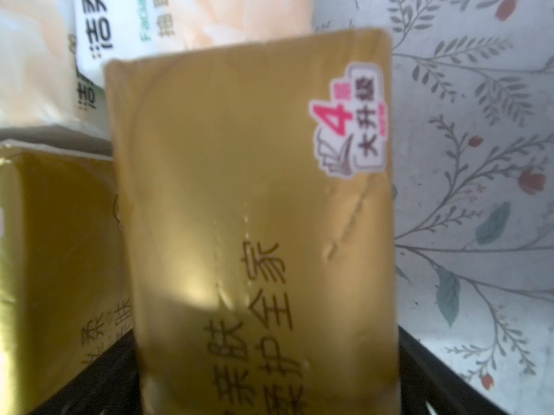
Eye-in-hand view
[INFO] the gold tissue pack at pixel [35, 301] left-right relation to gripper: left
[INFO] distance from camera to the gold tissue pack at pixel [35, 301]: 3 in
